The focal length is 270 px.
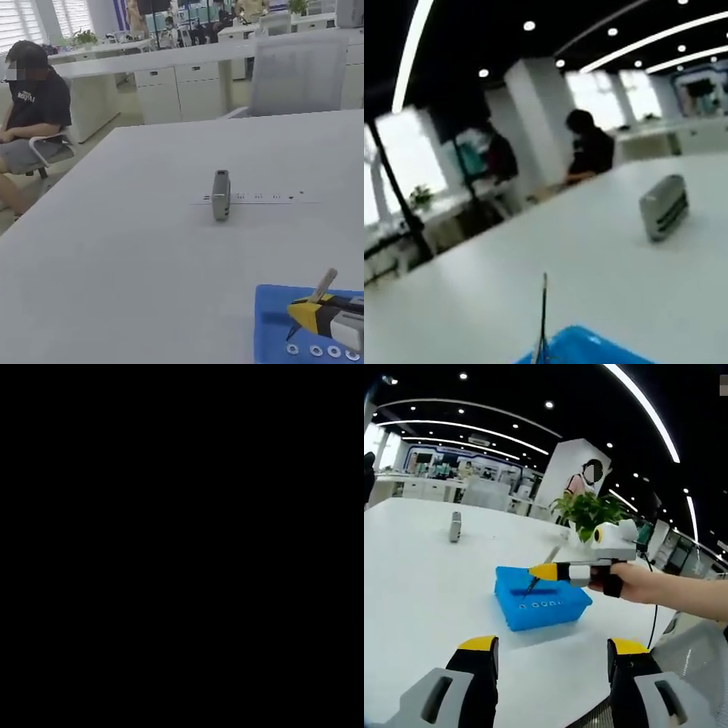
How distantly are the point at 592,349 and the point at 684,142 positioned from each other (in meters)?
2.562

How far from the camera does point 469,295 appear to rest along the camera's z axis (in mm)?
380

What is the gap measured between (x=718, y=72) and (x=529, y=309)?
5.660m

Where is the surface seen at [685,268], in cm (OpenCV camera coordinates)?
(16.3, 9.2, 26.5)

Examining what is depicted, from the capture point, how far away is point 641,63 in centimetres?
549.8

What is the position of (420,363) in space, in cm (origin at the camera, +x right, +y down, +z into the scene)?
(-14.9, 20.4, 23.2)

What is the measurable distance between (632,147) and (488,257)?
2.819 m

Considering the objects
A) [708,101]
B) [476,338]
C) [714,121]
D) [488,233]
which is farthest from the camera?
[708,101]

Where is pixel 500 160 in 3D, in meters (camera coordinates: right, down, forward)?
(-0.407, -0.200, 2.404)

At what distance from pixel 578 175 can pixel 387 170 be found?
151.3cm

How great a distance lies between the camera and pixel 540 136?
3.882 metres

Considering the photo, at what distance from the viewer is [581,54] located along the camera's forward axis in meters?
4.525

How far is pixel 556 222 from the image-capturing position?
61.1cm

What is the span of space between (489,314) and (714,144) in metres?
2.414

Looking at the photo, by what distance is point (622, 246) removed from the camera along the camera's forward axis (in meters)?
0.381

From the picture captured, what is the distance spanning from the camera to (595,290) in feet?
0.954

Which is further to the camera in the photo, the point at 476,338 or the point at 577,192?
the point at 577,192

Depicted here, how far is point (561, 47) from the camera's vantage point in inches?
151.12

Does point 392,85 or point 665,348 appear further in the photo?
point 392,85

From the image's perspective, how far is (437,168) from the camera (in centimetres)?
387.4

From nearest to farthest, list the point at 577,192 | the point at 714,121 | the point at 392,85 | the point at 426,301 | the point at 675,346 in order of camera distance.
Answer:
1. the point at 675,346
2. the point at 426,301
3. the point at 577,192
4. the point at 714,121
5. the point at 392,85

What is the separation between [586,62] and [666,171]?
481.4 cm

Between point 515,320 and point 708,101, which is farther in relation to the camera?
point 708,101
